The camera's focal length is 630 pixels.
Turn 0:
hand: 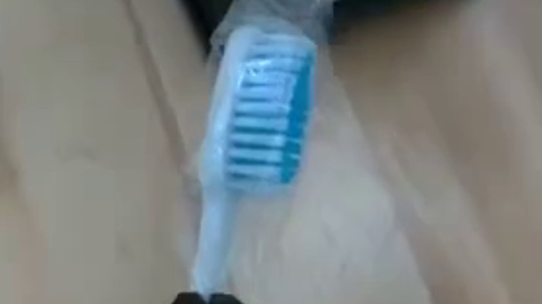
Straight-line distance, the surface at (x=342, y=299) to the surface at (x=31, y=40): 11 centimeters.
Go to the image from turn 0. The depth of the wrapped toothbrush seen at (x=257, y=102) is 11 centimeters.
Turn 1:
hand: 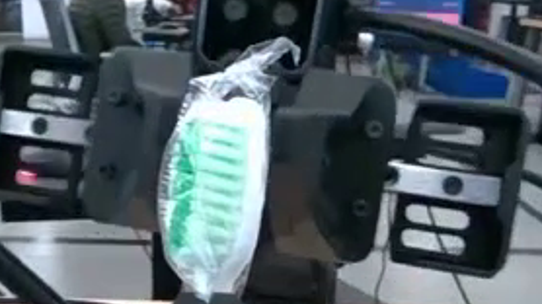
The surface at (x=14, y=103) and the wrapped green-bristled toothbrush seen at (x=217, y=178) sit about 14 centimeters from each other.
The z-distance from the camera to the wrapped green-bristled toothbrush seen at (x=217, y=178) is 12 centimeters.
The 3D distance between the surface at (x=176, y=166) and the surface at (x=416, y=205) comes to 13 centimeters.
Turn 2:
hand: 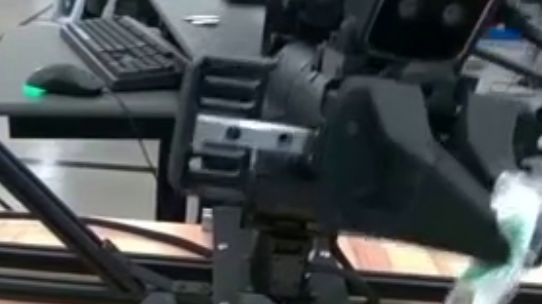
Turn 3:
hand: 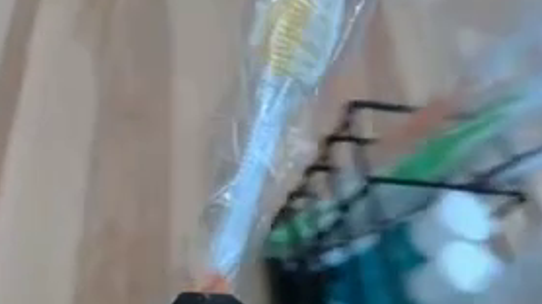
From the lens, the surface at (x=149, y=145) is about 36 centimeters away.
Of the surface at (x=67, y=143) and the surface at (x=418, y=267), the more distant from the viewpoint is the surface at (x=67, y=143).
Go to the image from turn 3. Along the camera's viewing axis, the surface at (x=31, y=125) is 34 centimeters out.
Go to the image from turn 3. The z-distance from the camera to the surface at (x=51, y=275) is 29 centimeters.
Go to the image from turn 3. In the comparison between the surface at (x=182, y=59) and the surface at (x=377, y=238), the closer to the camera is the surface at (x=377, y=238).
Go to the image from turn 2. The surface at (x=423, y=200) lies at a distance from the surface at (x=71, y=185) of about 260 centimeters.
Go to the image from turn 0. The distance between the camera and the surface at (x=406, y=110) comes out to 17 centimeters.
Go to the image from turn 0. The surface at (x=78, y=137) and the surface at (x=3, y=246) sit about 3 centimeters from each other.
